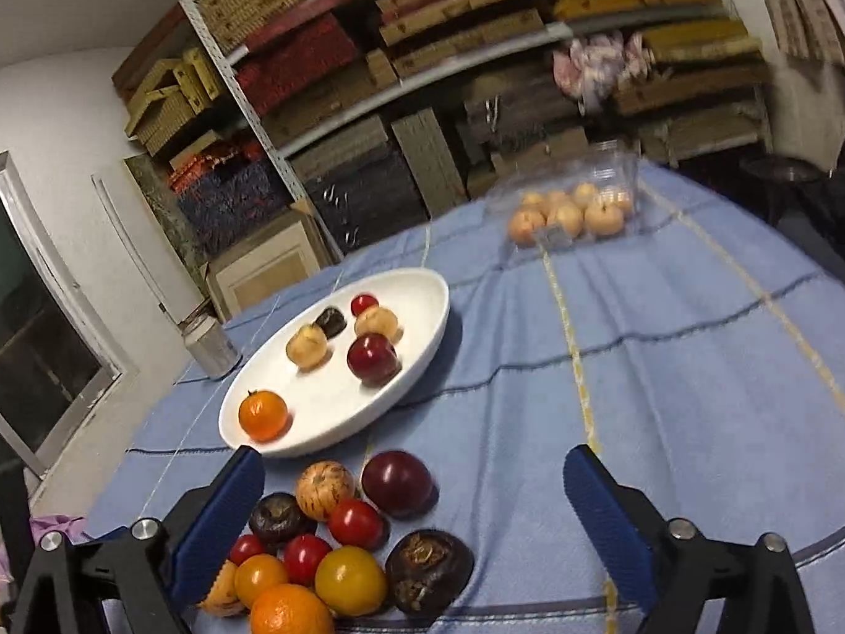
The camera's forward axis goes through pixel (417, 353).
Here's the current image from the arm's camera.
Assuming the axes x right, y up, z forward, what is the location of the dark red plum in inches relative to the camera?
(-0.3, -2.9, 7.7)
